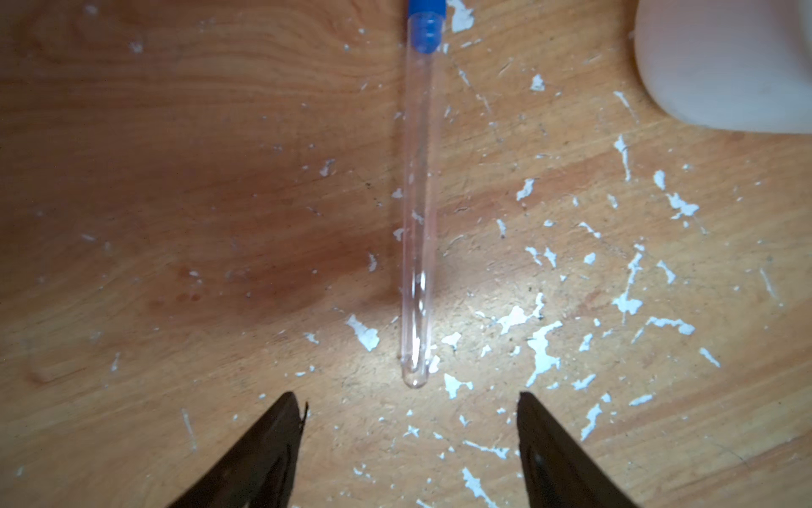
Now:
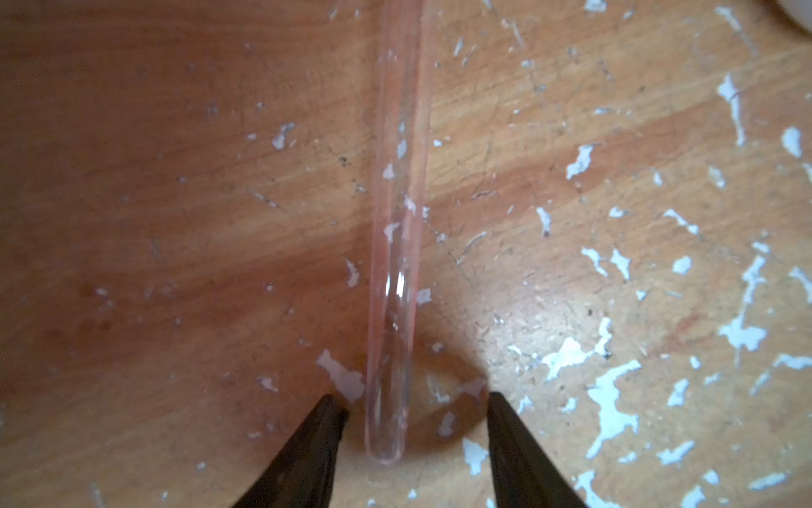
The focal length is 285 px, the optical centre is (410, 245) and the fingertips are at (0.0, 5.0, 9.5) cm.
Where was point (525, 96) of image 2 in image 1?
[490, 145]
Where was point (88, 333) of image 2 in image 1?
[183, 303]
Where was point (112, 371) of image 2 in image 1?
[200, 329]
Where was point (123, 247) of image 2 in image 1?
[211, 242]
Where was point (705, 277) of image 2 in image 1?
[604, 266]
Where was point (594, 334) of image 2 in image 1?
[532, 304]
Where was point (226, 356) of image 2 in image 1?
[282, 319]
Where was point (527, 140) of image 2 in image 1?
[491, 174]
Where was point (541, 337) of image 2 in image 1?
[497, 305]
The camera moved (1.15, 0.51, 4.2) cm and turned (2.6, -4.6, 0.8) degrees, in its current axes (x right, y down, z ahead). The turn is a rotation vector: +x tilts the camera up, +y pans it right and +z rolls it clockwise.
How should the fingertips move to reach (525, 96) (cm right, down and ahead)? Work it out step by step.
Match in image 1: (490, 145)
Lens distortion: small
Without the rotation = (490, 145) rotated by (-2.6, 4.6, -0.8) degrees = (513, 156)
Parallax in y = 156 - 96 = 60 px
Pixels from centre = 156 - 245 = -89 px
Depth = (focal length * move down - pixels from centre * move ahead) / parallax = (285 * 0.51 - (-89) * 4.2) / 60 = (145.35 - (-373.8)) / 60 = 519.15 / 60 = 8.7 cm
Right of the camera ≈ 3.5 cm
Down from the camera ≈ -4.2 cm
Offset = (right, down, depth) - fingertips = (3.5, -4.2, 8.7) - (0.0, 5.0, 9.5) = (3.5, -9.2, -0.8) cm
If I closed now, would that point be between the fingertips? no
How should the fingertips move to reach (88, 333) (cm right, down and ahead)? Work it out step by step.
Match in image 1: (183, 303)
Lens distortion: small
Without the rotation = (183, 303) rotated by (-2.6, 4.6, -0.8) degrees = (217, 316)
Parallax in x = 217 - 88 = 129 px
Pixels from centre = 217 - 410 = -193 px
Depth = (focal length * move right - pixels from centre * move ahead) / parallax = (285 * 1.15 - (-193) * 4.2) / 129 = (327.75 - (-810.6)) / 129 = 1138.35 / 129 = 8.8 cm
Right of the camera = (x - centre x) * depth / focal length = (88 - 410) * 8.8 / 285 = -9.9 cm
Down from the camera = (y - centre y) * depth / focal length = (333 - 245) * 8.8 / 285 = 2.7 cm
Offset = (right, down, depth) - fingertips = (-9.9, 2.7, 8.8) - (0.0, 5.0, 9.5) = (-9.9, -2.3, -0.7) cm
If I closed now, would that point be between the fingertips? no
